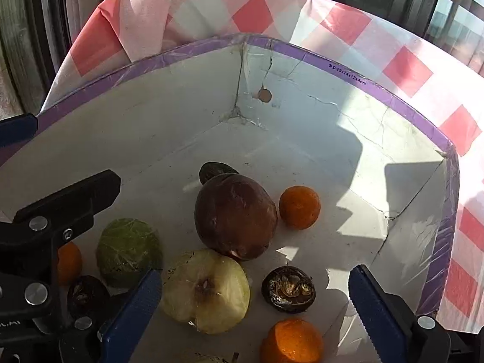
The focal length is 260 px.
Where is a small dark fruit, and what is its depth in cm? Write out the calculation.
Pixel: (288, 288)
Opposite edges: (275, 308), (303, 271)
Apparent size = √((303 − 275)² + (308 − 271)²) = 46 px
Real size ≈ 3.5 cm
Depth = focal length × real size / apparent size = 260 × 3.5 / 46 = 19.8 cm
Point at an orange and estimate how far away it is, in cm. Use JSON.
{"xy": [291, 352], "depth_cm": 13.7}
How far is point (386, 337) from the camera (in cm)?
7.2
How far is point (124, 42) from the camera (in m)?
0.163
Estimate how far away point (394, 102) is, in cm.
19.5
